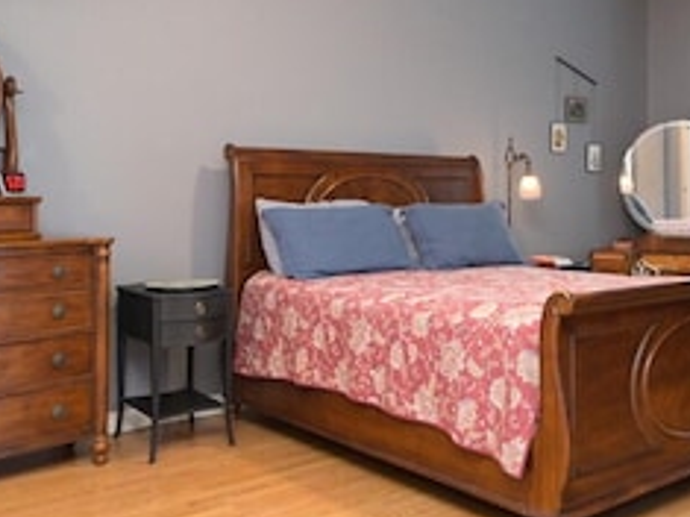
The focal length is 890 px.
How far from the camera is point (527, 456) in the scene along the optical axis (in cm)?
273

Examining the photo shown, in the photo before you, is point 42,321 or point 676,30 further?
point 676,30

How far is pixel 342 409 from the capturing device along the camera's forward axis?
12.0 ft

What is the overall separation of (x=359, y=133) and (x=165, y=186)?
108cm

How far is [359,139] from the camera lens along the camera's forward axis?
4849mm

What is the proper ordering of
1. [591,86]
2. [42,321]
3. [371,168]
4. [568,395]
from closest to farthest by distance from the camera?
[568,395] < [42,321] < [371,168] < [591,86]

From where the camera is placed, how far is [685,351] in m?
2.98

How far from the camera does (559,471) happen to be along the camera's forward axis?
2.64 metres

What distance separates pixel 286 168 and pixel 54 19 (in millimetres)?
1208

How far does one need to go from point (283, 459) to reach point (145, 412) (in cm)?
71

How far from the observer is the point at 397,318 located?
326 centimetres

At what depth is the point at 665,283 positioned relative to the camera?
288 centimetres

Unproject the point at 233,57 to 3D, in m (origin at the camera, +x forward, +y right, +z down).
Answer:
(4.45, -0.52, -0.99)

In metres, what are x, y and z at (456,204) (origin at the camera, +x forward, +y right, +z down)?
(4.92, 0.63, -0.30)

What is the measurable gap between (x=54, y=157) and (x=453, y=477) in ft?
7.18

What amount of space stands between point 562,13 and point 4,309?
381 centimetres

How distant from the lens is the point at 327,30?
4716 millimetres

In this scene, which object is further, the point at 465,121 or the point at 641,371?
the point at 465,121

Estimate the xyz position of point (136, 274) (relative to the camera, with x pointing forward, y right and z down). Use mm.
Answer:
(4299, -899, 57)

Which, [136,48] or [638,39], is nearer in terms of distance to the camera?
[136,48]

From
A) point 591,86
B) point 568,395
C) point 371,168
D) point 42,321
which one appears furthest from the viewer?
point 591,86

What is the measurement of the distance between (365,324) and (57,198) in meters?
1.51

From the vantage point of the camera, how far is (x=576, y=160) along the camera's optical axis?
581 centimetres
